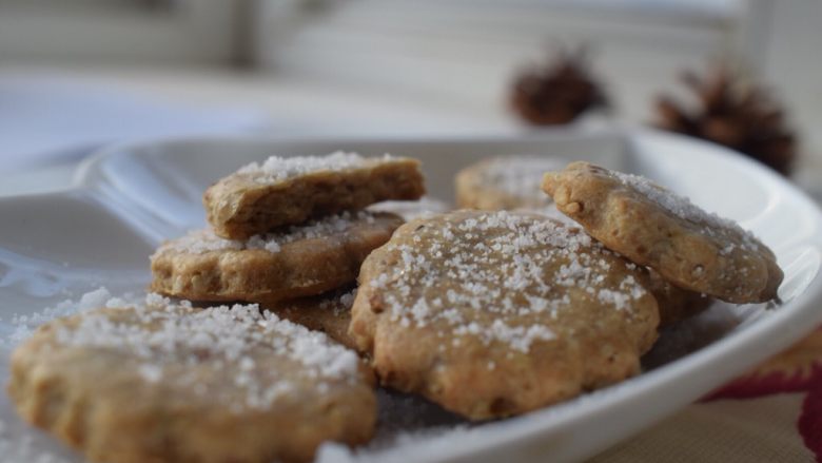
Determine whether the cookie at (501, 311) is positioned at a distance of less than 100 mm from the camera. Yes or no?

No

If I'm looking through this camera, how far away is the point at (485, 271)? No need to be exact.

239 mm

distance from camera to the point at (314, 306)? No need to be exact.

262 mm

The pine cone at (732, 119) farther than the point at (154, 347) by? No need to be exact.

316 mm

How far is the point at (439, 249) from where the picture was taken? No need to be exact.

245 mm

